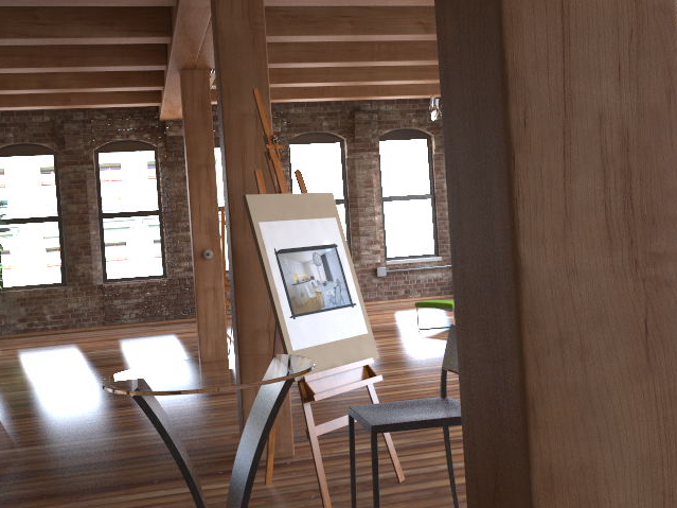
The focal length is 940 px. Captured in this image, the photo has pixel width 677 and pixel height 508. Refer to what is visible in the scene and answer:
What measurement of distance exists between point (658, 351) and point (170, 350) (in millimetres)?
10286

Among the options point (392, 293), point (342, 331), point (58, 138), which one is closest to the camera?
point (342, 331)

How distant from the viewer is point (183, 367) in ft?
11.3

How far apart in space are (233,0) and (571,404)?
15.4ft

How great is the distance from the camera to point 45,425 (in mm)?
7335

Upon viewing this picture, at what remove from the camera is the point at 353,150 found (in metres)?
15.2

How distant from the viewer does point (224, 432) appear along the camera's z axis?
6.60 metres

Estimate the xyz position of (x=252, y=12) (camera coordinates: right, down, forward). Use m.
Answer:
(-0.51, -1.44, 5.63)

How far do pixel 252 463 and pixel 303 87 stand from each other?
1039 centimetres

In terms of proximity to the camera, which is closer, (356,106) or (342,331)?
(342,331)

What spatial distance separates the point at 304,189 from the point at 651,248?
3811mm

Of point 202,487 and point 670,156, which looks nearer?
point 670,156

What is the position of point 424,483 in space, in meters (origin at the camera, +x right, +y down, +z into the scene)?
(0.45, 1.20, 4.95)

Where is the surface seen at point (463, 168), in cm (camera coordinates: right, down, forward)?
(20, -14, 150)

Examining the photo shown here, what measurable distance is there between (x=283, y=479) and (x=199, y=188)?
5.21 meters

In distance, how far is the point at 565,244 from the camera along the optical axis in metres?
1.34

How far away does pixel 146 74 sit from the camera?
36.9ft

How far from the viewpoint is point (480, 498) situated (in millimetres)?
1544

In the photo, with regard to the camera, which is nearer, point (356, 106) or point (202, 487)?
point (202, 487)

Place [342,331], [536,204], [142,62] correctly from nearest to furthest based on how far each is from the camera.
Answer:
[536,204], [342,331], [142,62]

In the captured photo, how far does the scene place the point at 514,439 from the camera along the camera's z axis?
54.1 inches

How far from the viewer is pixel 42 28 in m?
8.20

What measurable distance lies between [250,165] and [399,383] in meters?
2.99
